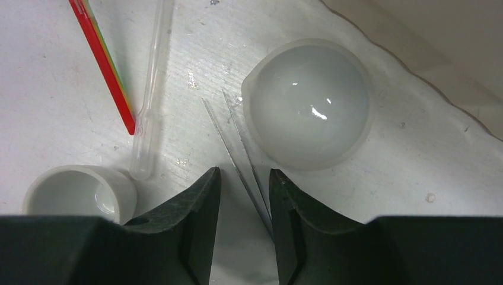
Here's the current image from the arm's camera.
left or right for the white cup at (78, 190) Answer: left
